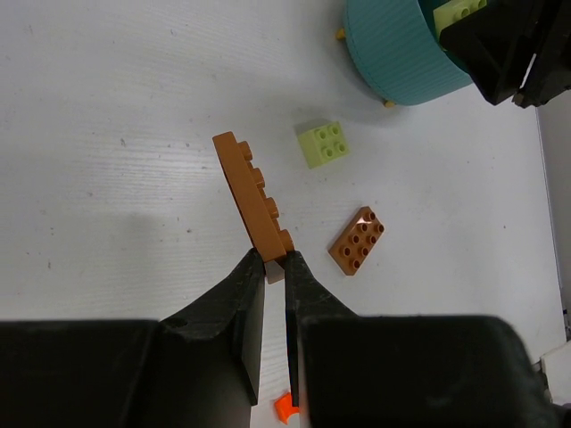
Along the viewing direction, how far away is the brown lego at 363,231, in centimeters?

The camera is 33 cm from the brown lego at 363,231.

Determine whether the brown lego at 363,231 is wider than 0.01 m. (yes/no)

Yes

